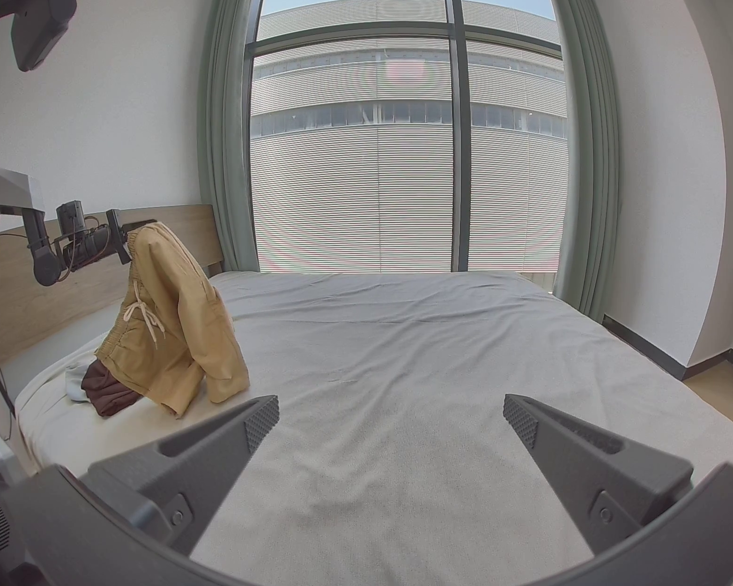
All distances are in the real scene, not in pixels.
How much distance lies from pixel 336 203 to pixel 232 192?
2.245 feet

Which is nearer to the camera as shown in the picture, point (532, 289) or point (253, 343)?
point (253, 343)

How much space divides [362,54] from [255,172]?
1.094 meters

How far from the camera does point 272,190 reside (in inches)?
60.17

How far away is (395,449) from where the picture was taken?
374mm

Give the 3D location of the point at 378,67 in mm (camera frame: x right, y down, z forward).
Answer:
(46, -1469, 1203)

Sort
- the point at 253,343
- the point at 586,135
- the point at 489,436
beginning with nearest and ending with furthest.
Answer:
the point at 489,436 → the point at 253,343 → the point at 586,135

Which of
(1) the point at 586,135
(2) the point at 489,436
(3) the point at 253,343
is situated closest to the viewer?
(2) the point at 489,436

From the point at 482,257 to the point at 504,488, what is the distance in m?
1.379

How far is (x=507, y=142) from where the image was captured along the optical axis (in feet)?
3.883

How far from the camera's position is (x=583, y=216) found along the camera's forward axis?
3.674 ft

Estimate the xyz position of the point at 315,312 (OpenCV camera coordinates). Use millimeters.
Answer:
(-198, 76, 942)

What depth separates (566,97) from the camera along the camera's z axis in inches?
37.21

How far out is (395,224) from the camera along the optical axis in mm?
1530

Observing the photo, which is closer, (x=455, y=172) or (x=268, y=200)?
(x=455, y=172)

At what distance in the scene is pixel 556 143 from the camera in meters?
1.115

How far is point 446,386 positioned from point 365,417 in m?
0.191

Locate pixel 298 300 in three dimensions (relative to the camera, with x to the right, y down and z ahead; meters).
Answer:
(-0.304, 0.034, 1.072)

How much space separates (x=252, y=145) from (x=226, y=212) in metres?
0.505

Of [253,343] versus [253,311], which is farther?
[253,311]

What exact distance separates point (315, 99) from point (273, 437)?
1791 millimetres

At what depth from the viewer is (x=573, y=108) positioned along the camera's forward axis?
925 millimetres

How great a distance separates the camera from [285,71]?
1256 mm
